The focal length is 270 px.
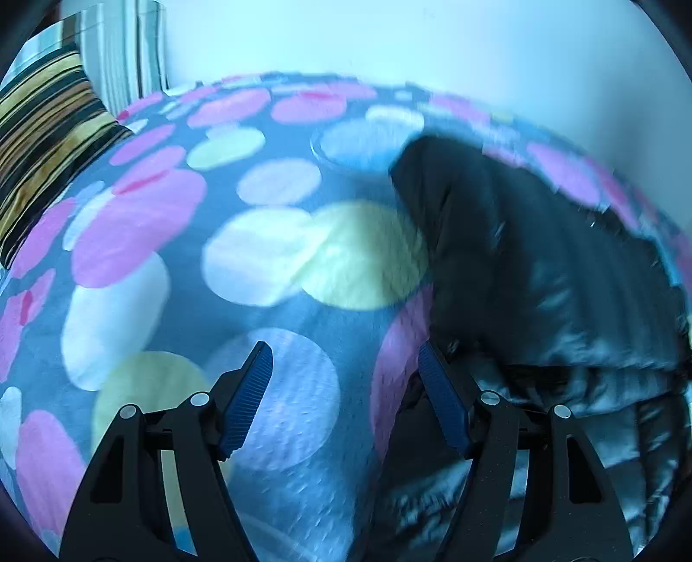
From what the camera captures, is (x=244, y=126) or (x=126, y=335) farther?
(x=244, y=126)

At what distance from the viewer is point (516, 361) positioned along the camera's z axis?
9.8cm

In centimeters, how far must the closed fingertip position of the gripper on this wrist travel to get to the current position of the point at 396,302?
4.8

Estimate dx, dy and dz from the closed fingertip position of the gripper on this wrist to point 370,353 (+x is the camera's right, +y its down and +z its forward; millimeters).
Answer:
(13, 5, 10)

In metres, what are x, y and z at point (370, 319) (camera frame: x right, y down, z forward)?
(0.014, 0.022, 0.153)

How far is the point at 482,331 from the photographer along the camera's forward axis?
0.363ft

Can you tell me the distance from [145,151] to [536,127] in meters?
0.75

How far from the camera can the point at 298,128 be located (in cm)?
29.9

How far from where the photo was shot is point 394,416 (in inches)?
4.78

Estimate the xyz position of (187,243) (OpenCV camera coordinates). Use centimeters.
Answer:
(-12.3, -2.9, 17.9)

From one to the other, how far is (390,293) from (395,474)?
0.345ft

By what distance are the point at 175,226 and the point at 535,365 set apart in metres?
0.26

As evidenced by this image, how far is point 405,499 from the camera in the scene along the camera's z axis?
0.265 ft

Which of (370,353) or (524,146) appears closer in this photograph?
(370,353)

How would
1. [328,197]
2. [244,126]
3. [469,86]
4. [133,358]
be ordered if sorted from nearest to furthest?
[133,358] < [328,197] < [244,126] < [469,86]

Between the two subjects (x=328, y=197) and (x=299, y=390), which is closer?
(x=299, y=390)

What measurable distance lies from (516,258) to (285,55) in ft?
2.27

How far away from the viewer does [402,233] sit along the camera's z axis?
7.68 inches

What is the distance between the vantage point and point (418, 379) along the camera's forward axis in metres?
0.12

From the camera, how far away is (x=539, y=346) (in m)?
0.09

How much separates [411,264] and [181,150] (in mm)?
331

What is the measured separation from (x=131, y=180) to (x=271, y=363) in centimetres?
32.4

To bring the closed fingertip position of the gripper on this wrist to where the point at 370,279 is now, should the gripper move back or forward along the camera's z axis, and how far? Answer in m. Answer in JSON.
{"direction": "forward", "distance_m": 0.038}

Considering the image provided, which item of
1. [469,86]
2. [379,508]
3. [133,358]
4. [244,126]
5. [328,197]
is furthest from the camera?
[469,86]

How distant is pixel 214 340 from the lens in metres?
0.14

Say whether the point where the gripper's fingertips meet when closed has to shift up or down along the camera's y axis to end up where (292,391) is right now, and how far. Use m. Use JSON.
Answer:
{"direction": "down", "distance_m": 0.021}

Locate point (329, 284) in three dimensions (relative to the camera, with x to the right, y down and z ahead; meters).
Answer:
(-0.011, 0.002, 0.165)
